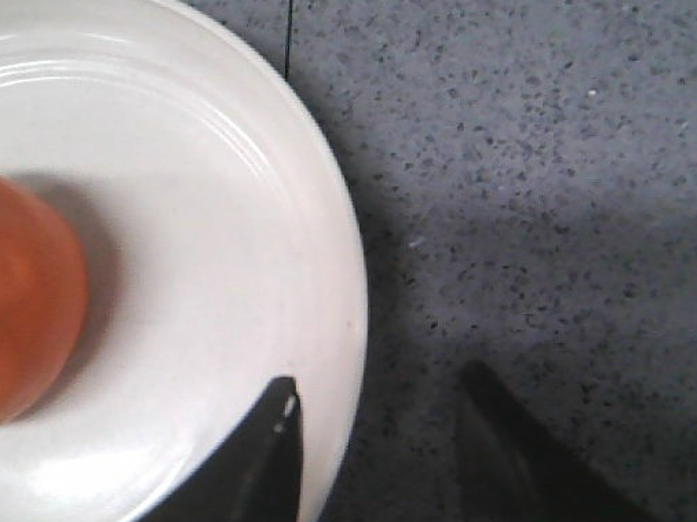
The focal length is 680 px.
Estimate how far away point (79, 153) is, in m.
0.214
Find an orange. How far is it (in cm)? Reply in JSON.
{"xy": [13, 292], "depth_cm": 15.8}
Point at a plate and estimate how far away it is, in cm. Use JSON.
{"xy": [92, 90], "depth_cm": 21.4}
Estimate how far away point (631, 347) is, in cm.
19.1
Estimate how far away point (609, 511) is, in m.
0.072
